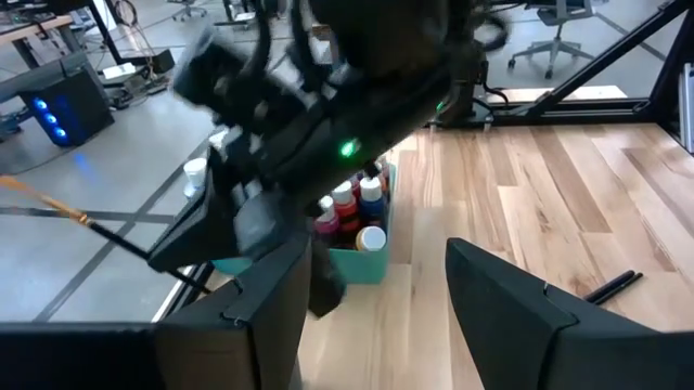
Tell me if point column 74, row 185 is nearer to the camera than 5 m. (Y/N) -> Y
Can you estimate how far point column 639, row 39 is from point column 53, row 161? Roughly is fine. -> My estimate is 3.38 m.
Point column 639, row 39: more than 1 m from the lens or not? (Y/N) -> N
How far off is point column 53, row 161 from whoever took this picture? Roughly is fine. -> It's roughly 2.61 m from the lens.
I want the depth gap: how far behind point column 553, row 102 is point column 136, row 119? Roughly is fine. -> About 2.40 m further away.
Measure how far point column 74, row 185 and point column 553, row 102 are from each other. Roughly is fine. -> Straight line: 2.77 m.
